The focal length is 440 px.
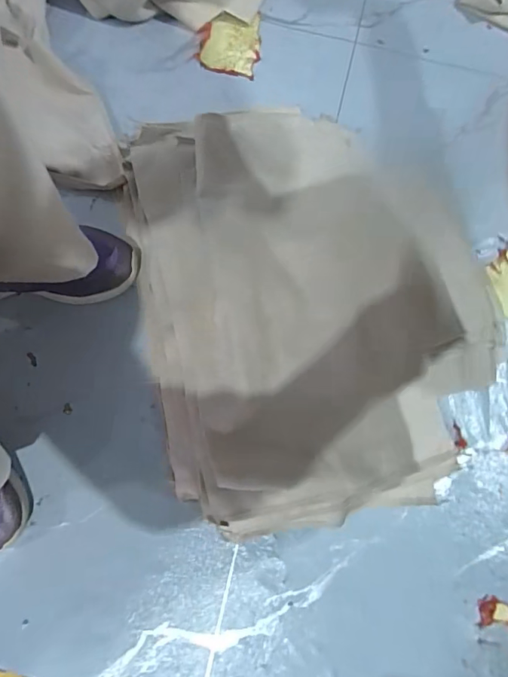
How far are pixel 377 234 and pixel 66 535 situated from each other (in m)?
0.518

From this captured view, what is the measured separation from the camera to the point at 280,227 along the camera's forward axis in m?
0.547

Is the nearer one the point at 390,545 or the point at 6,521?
the point at 6,521

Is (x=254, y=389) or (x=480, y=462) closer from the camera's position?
(x=254, y=389)

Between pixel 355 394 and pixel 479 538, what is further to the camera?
pixel 479 538

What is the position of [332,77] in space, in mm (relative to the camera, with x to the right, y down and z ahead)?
(127, -423, 700)

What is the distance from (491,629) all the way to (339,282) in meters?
0.445

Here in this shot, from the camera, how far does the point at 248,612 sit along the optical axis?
1.721ft

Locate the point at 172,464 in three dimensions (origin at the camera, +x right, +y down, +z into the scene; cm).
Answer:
(-9.8, 15.0, 53.5)

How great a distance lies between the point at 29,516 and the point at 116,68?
65.8 centimetres

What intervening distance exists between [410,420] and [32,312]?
497 mm

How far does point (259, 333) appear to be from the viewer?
20.48 inches

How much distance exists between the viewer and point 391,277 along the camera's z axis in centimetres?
52.8

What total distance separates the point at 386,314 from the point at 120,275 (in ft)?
1.100

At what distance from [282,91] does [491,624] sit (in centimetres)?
78.0

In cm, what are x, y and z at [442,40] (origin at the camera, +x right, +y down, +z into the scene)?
(30.9, -48.9, 71.0)

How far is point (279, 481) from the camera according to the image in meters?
0.470

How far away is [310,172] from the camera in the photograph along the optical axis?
57.7cm

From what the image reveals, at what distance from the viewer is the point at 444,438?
0.533m

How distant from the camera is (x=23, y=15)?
0.662 metres

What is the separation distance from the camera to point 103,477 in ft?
1.798
